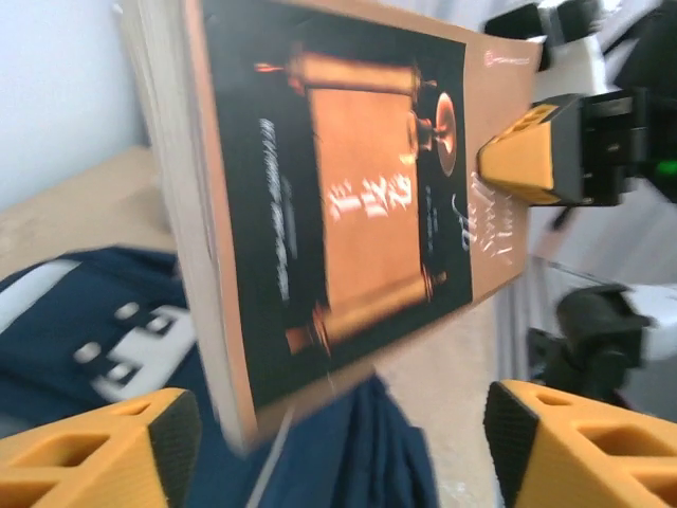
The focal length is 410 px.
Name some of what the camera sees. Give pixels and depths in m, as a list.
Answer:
- book (349, 201): 0.160 m

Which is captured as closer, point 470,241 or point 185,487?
point 185,487

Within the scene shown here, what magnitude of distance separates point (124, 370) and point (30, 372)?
0.072 metres

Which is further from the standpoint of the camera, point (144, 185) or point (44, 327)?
point (144, 185)

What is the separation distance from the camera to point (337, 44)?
14.9 cm

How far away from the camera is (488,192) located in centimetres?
22.8

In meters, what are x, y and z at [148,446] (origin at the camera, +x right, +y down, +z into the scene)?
(-0.033, 0.034, 0.072)

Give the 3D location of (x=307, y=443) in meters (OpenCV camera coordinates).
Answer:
(-0.021, 0.153, 0.327)

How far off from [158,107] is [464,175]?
5.91 inches

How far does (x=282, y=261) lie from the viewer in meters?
0.142

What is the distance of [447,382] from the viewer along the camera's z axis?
48.7cm

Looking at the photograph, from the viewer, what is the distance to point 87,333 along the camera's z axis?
1.246 ft

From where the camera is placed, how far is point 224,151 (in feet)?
0.407

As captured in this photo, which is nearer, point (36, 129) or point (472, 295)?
point (472, 295)

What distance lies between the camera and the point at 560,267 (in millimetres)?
739

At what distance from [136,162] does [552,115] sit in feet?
2.376

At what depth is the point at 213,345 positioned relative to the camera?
0.134 metres

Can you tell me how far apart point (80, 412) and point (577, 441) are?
0.375m
